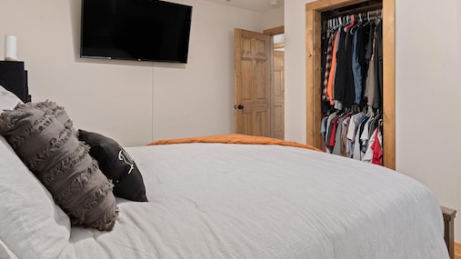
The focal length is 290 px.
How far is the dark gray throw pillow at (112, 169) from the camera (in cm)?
108.7
